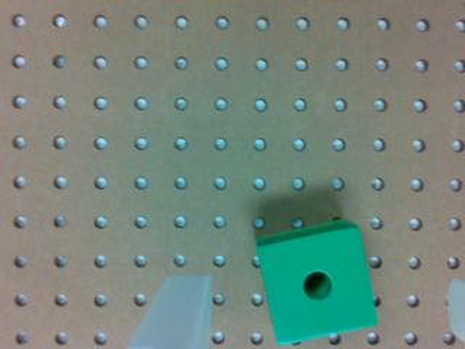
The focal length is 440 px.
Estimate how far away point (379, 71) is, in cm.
28.4
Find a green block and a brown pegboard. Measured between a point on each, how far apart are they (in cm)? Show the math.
Green block: pixel (314, 266), depth ≈ 25.8 cm
Brown pegboard: pixel (39, 41), depth ≈ 28.0 cm
Offset in the image plane ≈ 21.6 cm
Depth offset = 28.0 − 25.8 = 2.2 cm
Distance = √(offset in the image plane² + depth offset²) = √(21.6² + 2.2²) = 21.7 cm
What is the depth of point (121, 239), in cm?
28.6
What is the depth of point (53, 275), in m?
0.287
